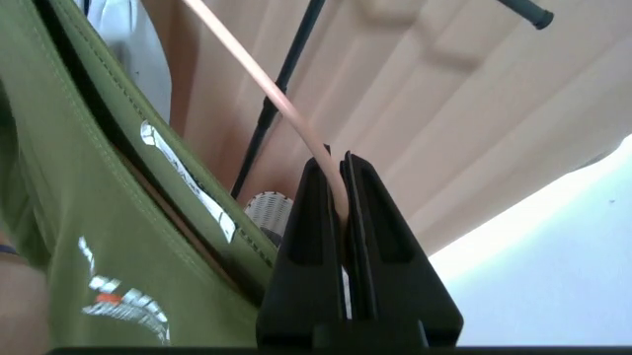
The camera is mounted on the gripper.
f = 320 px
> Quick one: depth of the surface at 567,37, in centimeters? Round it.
Roughly 65 cm.
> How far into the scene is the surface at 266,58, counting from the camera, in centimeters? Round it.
Roughly 70 cm.
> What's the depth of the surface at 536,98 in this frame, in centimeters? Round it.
Roughly 76 cm.
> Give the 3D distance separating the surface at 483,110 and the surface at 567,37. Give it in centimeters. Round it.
Roughly 22 cm.
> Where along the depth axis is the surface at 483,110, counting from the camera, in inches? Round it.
Roughly 32 in.
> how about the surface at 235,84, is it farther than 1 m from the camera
No.
